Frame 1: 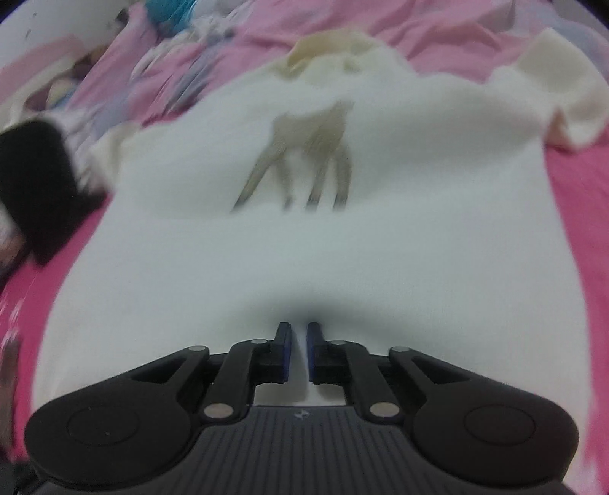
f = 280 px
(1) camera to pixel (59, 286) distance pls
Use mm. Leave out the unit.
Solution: 260
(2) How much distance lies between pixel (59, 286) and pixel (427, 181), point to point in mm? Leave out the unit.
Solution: 407
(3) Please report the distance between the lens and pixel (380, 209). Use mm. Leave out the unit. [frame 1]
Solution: 180
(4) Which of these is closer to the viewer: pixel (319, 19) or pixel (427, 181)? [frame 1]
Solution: pixel (427, 181)
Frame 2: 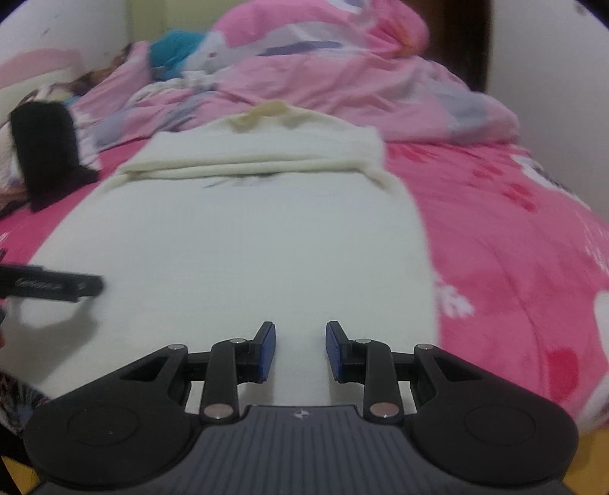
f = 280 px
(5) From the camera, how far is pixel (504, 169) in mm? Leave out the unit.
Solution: 451
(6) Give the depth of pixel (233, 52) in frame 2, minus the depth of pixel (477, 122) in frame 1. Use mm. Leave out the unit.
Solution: 577
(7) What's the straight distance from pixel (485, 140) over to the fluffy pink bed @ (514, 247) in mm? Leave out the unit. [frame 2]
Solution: 459
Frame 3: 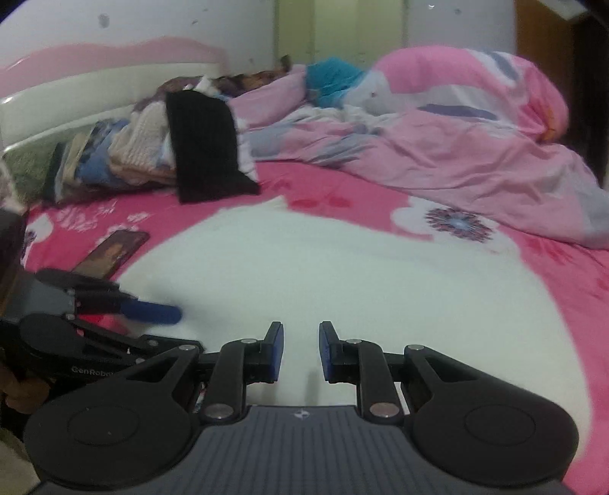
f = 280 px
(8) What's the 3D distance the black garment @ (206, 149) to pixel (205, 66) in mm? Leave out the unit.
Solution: 1220
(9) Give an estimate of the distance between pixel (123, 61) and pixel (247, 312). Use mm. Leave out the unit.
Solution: 1338
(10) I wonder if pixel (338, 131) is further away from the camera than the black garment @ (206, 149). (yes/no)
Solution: Yes
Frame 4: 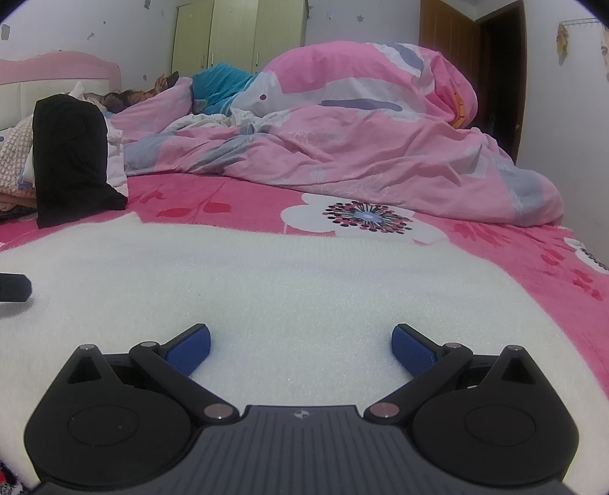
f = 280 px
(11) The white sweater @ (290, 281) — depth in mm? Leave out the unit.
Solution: 182
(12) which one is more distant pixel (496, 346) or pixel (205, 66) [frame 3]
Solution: pixel (205, 66)
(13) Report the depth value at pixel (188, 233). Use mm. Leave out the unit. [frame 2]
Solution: 265
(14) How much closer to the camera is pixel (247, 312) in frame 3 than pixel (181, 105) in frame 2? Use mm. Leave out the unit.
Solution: 350
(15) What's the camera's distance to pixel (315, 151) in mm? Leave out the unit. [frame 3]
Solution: 742
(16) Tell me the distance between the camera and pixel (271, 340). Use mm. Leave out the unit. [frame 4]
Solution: 138
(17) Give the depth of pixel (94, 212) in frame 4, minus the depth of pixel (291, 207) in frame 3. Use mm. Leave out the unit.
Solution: -138
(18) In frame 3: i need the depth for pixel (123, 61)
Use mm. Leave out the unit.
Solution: 846
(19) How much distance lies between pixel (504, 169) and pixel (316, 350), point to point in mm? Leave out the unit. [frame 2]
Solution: 547
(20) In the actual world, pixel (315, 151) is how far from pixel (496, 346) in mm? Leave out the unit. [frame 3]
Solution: 667
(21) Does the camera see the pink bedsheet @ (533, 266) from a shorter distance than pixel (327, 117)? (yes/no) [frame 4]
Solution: Yes
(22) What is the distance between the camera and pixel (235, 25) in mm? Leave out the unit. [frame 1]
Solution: 384
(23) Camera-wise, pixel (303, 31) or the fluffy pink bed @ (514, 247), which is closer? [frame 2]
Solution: fluffy pink bed @ (514, 247)
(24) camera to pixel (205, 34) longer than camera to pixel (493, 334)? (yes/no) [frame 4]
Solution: Yes
